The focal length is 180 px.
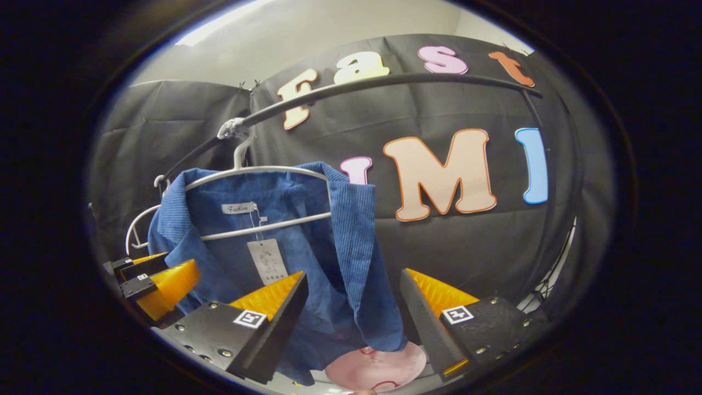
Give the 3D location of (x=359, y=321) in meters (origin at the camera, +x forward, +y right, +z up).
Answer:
(0.275, 0.014, -0.273)

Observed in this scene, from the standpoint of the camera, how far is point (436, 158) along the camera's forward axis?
1.601 ft

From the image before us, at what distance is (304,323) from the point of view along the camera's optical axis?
268 millimetres

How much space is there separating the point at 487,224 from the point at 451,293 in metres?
0.52

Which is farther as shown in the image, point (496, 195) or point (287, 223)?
point (496, 195)

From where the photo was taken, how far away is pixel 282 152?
2.580ft

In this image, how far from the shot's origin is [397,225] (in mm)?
577

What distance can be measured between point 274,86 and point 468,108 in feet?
3.39

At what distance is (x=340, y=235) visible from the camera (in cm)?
26.2

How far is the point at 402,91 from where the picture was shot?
0.51m

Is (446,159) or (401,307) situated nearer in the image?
(446,159)

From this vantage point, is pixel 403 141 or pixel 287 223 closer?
pixel 287 223

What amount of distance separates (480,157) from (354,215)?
46.6 centimetres

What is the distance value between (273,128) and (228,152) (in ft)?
0.93

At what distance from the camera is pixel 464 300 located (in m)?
0.07

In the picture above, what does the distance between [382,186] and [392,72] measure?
1.762 ft

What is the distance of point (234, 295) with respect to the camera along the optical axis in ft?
0.60

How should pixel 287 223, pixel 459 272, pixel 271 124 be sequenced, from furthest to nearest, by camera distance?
pixel 271 124, pixel 459 272, pixel 287 223

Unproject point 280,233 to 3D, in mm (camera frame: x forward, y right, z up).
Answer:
(259, -114, -57)

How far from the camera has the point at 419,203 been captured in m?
0.54

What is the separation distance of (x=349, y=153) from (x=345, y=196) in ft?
1.39

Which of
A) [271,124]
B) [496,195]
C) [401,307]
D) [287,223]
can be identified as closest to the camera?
[287,223]

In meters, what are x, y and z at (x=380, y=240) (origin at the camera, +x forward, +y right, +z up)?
(0.604, 0.101, -0.156)
